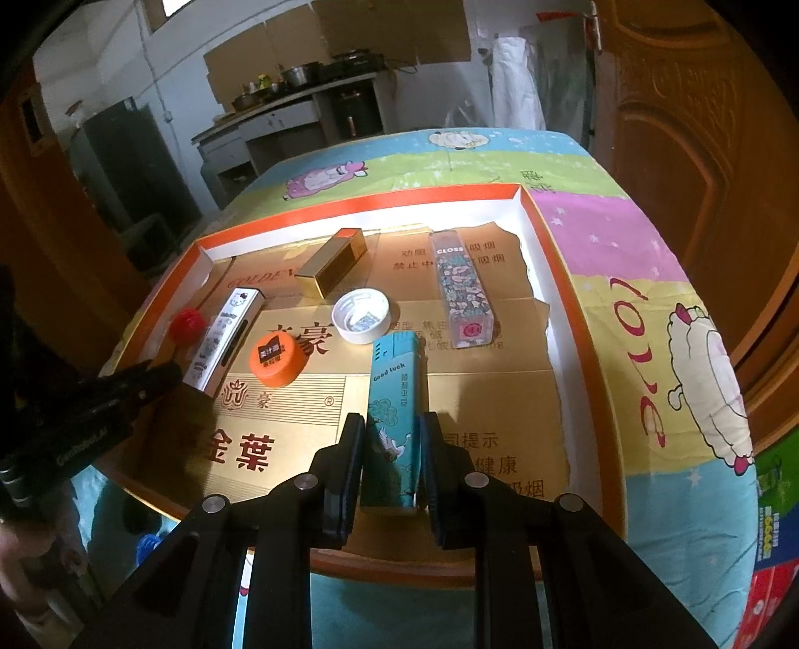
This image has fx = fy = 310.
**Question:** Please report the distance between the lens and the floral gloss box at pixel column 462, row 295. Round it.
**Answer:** around 6 in

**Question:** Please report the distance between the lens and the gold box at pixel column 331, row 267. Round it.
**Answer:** around 7 in

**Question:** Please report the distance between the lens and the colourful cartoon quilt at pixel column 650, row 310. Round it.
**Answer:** around 6 in

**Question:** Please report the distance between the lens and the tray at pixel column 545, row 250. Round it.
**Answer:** around 6 in

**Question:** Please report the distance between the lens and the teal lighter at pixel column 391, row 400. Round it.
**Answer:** around 5 in

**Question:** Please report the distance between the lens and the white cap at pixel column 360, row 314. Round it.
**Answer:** around 6 in

